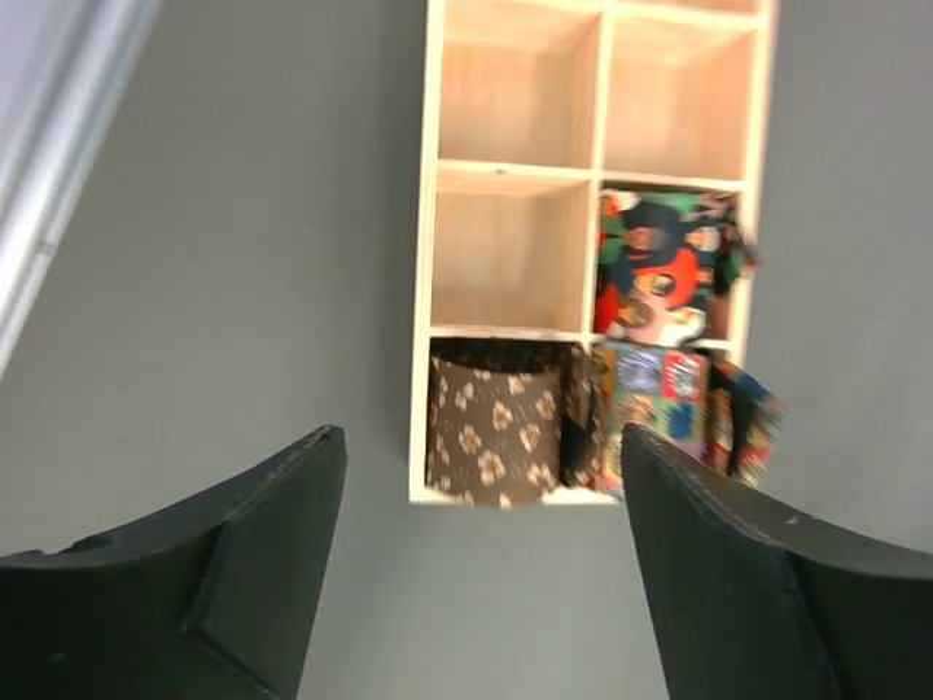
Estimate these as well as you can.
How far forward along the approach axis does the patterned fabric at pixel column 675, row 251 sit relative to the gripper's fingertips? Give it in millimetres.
Something like 107 mm.
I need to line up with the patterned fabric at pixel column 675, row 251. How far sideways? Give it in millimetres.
It comes to 83 mm right.
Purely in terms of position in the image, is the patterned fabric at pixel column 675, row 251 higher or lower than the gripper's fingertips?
In the image, the patterned fabric at pixel column 675, row 251 appears higher than the gripper's fingertips.
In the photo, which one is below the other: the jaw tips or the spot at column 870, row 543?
The spot at column 870, row 543 appears below the jaw tips in the photo.
